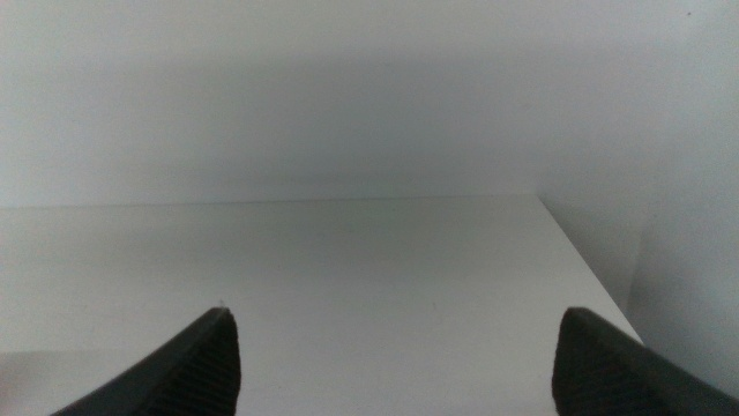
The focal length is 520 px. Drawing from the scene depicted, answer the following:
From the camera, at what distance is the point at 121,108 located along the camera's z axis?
2.004 ft

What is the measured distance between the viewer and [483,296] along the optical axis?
1.500 feet

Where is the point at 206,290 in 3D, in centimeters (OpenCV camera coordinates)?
(-14.3, 7.3, 48.0)

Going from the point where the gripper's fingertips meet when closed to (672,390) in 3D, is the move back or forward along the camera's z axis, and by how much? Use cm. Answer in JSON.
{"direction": "back", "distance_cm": 3.7}

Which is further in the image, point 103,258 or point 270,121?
point 270,121

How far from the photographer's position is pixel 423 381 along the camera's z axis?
1.189 feet

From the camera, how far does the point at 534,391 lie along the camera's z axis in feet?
1.155

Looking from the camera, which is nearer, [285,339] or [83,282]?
[285,339]

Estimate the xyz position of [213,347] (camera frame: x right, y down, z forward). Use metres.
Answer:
(-0.029, 0.026, 0.101)

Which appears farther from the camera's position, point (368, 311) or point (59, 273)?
point (59, 273)

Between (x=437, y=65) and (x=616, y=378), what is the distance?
1.750 feet

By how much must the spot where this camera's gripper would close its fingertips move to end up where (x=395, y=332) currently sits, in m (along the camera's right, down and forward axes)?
(0.019, 0.064, 0.296)

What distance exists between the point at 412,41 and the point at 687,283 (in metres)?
0.413

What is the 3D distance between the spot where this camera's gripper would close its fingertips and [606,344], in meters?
0.044

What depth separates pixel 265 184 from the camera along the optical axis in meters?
0.652

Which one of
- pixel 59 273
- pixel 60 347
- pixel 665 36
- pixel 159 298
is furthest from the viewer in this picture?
pixel 665 36

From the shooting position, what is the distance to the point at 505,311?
1.431 ft

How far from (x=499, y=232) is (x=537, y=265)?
2.89 inches

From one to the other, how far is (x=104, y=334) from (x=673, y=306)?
60.8 cm

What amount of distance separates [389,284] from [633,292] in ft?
1.356

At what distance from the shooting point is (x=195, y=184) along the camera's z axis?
652 millimetres

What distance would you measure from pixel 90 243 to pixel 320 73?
315 millimetres

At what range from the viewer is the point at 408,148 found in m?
0.631

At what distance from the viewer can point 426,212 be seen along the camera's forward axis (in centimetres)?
62.1

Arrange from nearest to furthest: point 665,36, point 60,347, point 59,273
point 60,347 < point 59,273 < point 665,36

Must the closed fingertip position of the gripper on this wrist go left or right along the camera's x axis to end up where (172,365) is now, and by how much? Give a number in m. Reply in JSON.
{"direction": "left", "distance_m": 0.039}

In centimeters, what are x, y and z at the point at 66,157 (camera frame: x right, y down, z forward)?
(-35.9, -6.4, 63.8)
